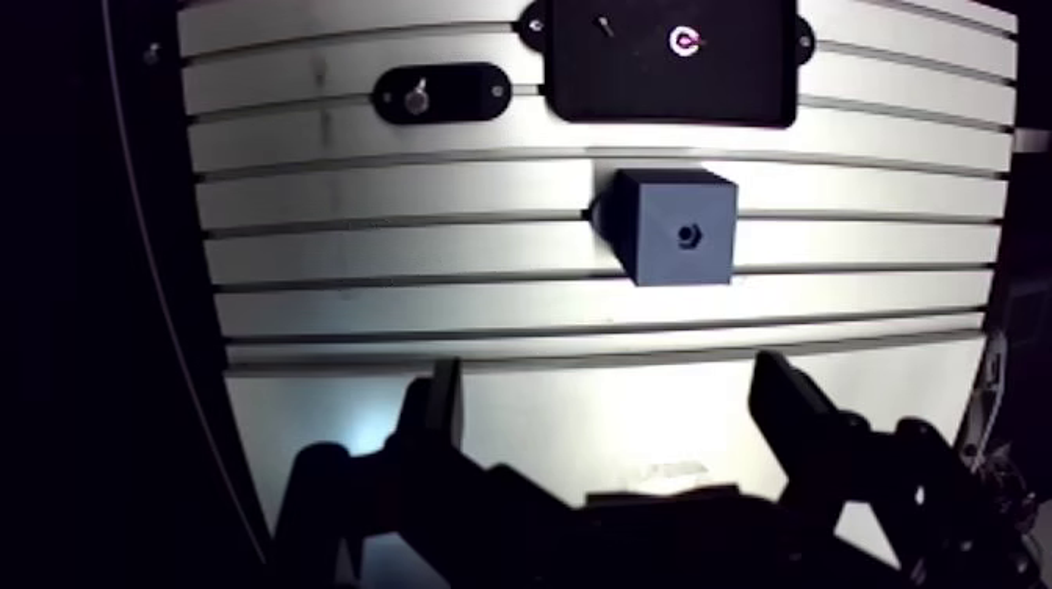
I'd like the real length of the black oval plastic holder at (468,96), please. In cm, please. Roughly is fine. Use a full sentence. The physical length of the black oval plastic holder at (468,96) comes to roughly 11 centimetres.
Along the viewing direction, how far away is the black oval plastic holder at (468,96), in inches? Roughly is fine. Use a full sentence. The camera sees the black oval plastic holder at (468,96) at a depth of 17 inches.
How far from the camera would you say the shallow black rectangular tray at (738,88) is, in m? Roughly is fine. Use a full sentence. Along the camera's viewing axis, the shallow black rectangular tray at (738,88) is 0.43 metres out.
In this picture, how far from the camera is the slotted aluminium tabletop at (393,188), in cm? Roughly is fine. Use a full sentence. Along the camera's viewing axis, the slotted aluminium tabletop at (393,188) is 46 centimetres out.
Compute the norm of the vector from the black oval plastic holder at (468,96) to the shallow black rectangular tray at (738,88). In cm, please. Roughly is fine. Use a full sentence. The black oval plastic holder at (468,96) and the shallow black rectangular tray at (738,88) sit about 21 centimetres from each other.
